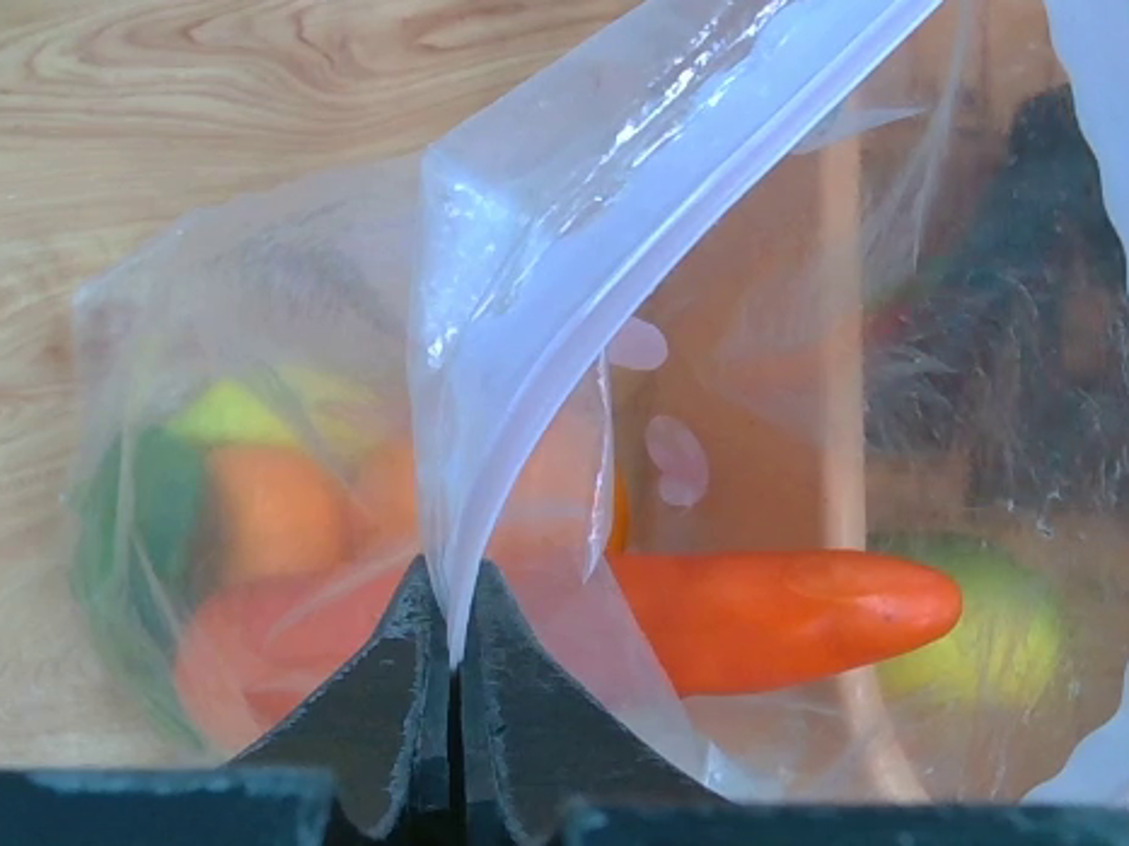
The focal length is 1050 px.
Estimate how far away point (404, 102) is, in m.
0.390
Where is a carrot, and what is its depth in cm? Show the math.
Pixel: (757, 619)
Edge pixels: (640, 625), (957, 620)
Span in the image = √((957 − 640)² + (625 − 620)²) = 317 px
Actual span ≈ 5.0 cm
Depth = focal length × actual span / span in the image = 1050 × 5.0 / 317 = 16.6 cm
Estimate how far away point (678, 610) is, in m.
0.178
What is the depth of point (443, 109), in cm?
39.3
